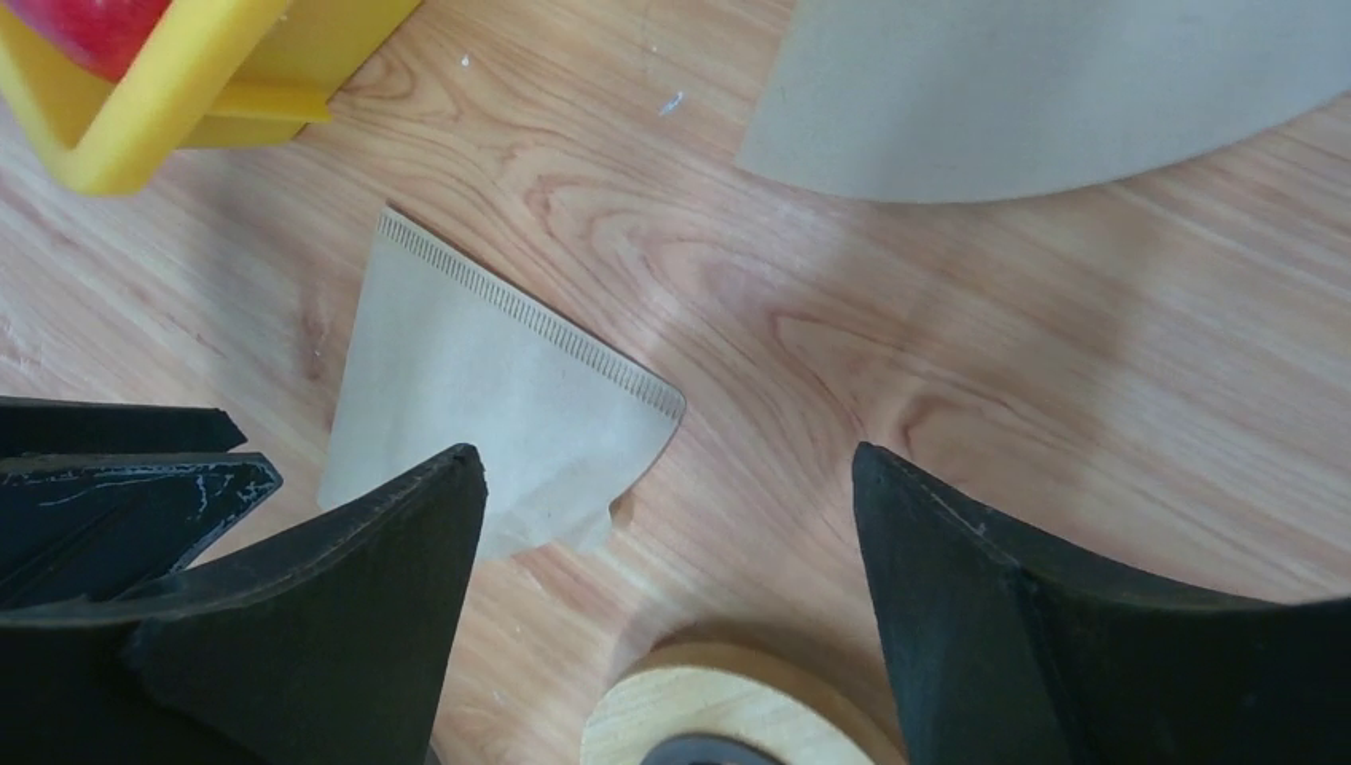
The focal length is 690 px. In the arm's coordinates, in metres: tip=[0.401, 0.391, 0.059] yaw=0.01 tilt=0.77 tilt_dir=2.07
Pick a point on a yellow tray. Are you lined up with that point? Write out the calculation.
Yellow tray: at (105, 136)
Spot straight below the gripper: (706, 418)
Gap right in the image ≈ -0.128 m
Gap up in the image ≈ 0.073 m
Image right, in the arm's axes = (cos(yaw), sin(yaw)) = (cos(0.01), sin(0.01)) = (1.000, 0.010)
Image up, in the arm's axes = (-sin(yaw), cos(yaw)) = (-0.010, 1.000)
Move = gap right × image right + gap up × image up = -0.128 × (1.000, 0.010) + 0.073 × (-0.010, 1.000) = (-0.129, 0.072) m
New position = tip + move = (0.401, 0.391) + (-0.129, 0.072) = (0.272, 0.463) m
Length of the move = √((-0.129)² + 0.072²) = 0.148 m
Lined up (within 0.02 m)? 0.148 ≥ 0.02, so no
